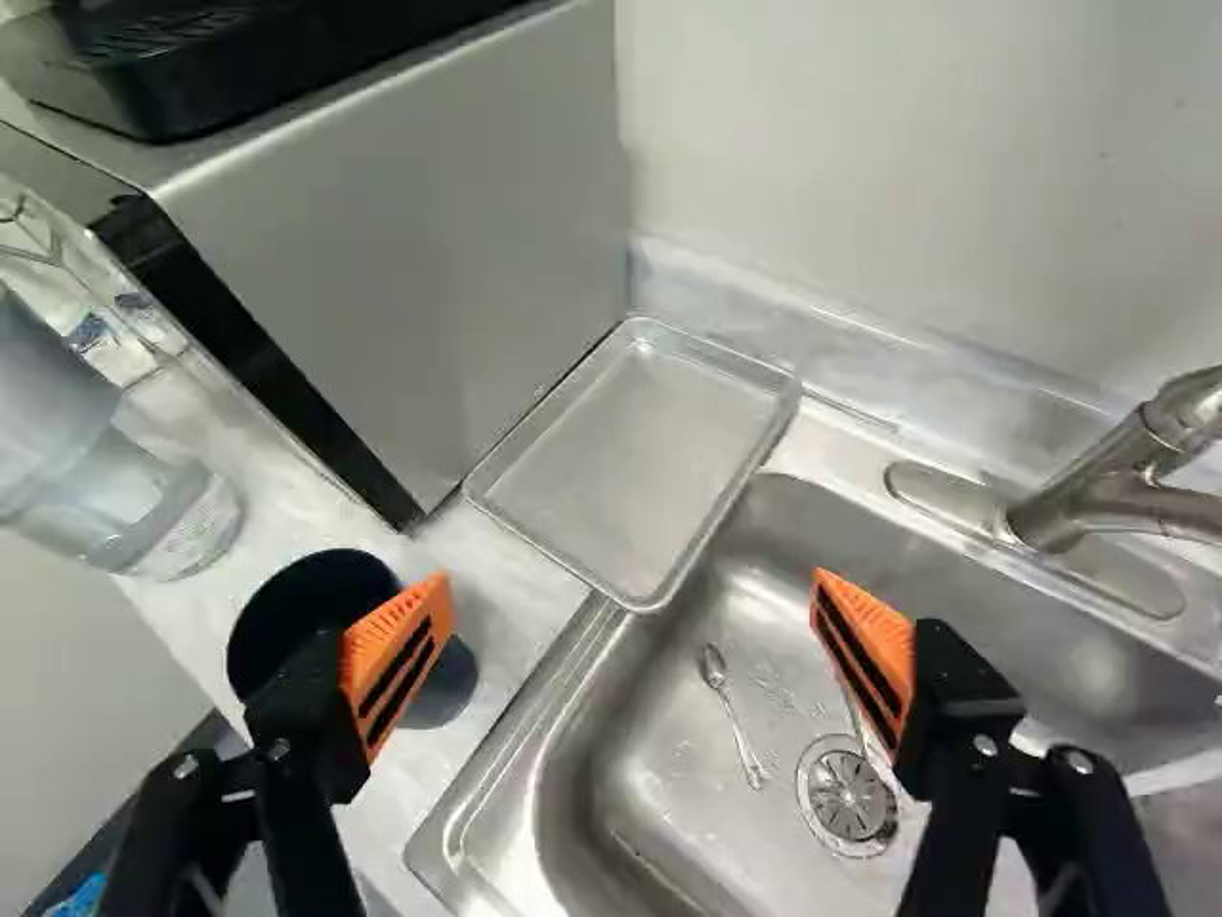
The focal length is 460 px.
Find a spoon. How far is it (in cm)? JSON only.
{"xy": [732, 715], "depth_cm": 53.8}
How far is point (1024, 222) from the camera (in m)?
0.347
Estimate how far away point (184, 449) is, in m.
0.399
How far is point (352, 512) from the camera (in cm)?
46.4
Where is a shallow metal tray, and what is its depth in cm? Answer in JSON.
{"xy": [638, 461], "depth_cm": 48.5}
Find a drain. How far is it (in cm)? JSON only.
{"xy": [846, 793], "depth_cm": 50.0}
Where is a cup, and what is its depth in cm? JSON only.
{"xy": [310, 595], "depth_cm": 27.3}
